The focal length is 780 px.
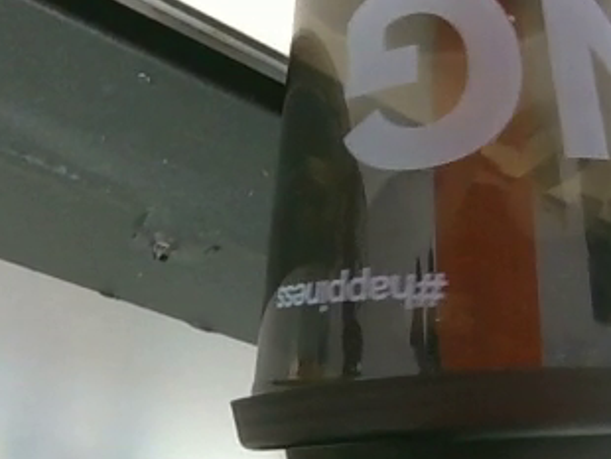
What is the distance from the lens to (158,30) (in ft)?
0.674

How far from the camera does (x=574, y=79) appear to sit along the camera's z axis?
0.341ft

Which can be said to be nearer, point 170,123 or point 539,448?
point 539,448

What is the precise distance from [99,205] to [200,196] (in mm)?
37

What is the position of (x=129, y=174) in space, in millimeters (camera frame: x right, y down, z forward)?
(-57, -17, 253)

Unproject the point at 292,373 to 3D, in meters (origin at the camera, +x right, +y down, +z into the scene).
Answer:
(-0.002, 0.019, 0.103)

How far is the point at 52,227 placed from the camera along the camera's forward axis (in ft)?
0.932

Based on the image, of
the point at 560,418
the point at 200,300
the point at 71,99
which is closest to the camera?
the point at 560,418

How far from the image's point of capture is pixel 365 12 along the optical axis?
0.114 metres

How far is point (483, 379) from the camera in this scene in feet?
0.283

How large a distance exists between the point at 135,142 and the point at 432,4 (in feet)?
0.485

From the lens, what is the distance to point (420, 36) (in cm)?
10.8

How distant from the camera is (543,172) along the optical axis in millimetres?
99

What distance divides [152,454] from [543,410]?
46.5cm

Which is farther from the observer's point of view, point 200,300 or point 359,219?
point 200,300

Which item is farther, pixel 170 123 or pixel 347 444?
pixel 170 123

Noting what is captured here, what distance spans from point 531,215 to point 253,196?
0.168m

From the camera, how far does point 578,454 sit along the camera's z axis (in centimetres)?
8.8

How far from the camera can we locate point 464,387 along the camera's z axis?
0.285 feet

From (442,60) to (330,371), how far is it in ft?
0.144

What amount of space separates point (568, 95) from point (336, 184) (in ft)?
0.107

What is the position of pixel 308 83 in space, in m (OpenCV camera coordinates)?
(0.001, -0.022, 0.120)

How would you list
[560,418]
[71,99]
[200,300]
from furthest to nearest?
[200,300], [71,99], [560,418]
